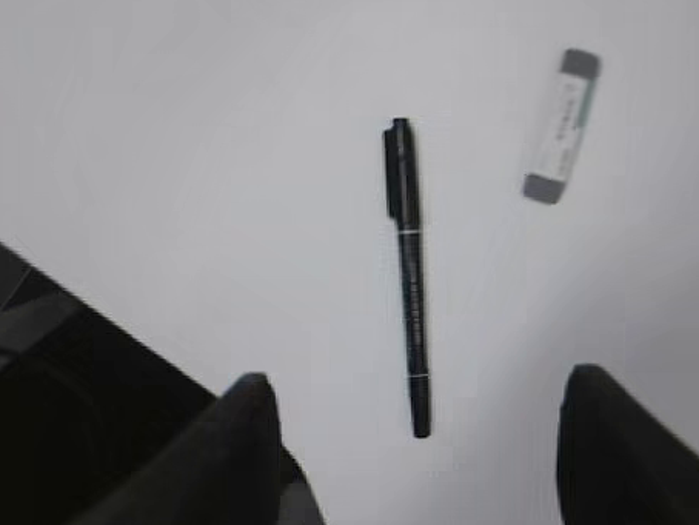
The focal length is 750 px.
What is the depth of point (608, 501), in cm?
9.7
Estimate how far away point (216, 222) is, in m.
0.33
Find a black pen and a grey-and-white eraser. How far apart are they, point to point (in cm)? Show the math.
Black pen: pixel (399, 140), depth ≈ 31.4 cm
Grey-and-white eraser: pixel (545, 182), depth ≈ 31.2 cm
Gap in the image plane ≈ 6.3 cm
Depth gap = 31.4 − 31.2 = 0.2 cm
Straight-line distance = √(gap in the image plane² + depth gap²) = √(6.3² + 0.2²) = 6.3 cm
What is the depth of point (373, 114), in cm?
32.3
